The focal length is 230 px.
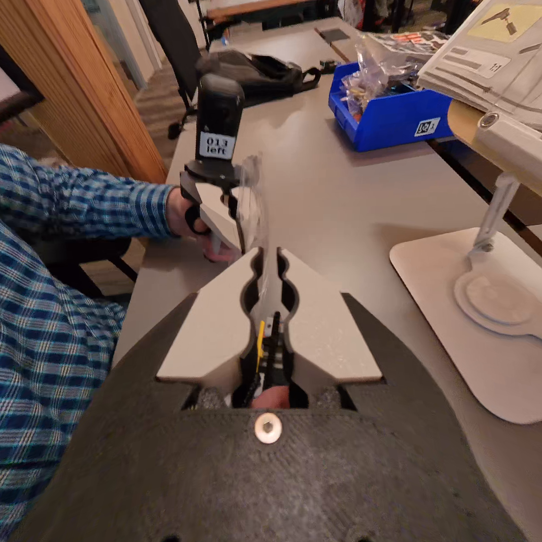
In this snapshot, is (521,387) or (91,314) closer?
(521,387)

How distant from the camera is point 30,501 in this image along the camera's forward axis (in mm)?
183

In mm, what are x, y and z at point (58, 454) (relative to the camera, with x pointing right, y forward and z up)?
(-187, 200, -161)

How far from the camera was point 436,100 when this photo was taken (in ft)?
1.373

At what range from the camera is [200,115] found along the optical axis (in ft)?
0.774

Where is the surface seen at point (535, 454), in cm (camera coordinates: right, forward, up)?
(23.1, 19.8, -16.0)

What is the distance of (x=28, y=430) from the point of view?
7.26 inches

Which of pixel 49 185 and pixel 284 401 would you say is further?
pixel 49 185

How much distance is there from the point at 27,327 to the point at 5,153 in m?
0.249

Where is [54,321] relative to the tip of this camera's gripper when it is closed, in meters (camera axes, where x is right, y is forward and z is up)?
(-0.226, 0.085, -0.067)

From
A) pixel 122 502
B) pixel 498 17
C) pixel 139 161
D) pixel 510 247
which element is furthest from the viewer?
pixel 139 161

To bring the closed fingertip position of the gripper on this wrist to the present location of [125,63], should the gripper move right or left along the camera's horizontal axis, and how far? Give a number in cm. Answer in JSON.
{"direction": "left", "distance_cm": 215.8}

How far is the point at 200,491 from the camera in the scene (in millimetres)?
41

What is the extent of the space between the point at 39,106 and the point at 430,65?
0.771 metres

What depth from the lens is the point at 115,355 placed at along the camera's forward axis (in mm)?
298

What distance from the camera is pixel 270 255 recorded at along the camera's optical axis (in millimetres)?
363

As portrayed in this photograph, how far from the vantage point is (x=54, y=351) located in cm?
22.9

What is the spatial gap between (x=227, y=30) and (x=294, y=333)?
2.287 m

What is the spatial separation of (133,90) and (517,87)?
15.586ft

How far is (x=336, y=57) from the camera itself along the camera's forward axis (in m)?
0.908

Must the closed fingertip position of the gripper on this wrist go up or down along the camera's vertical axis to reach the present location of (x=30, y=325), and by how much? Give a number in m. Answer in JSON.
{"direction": "down", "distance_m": 0.069}

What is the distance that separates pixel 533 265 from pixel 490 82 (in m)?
0.235

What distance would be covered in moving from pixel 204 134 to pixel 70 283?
452mm

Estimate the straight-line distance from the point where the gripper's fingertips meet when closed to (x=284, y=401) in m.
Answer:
0.174

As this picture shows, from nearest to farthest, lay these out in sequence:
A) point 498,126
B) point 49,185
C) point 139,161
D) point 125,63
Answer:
point 498,126 < point 49,185 < point 139,161 < point 125,63

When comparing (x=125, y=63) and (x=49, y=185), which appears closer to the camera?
(x=49, y=185)

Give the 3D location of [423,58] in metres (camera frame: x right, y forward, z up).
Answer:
(0.264, 0.394, 0.368)
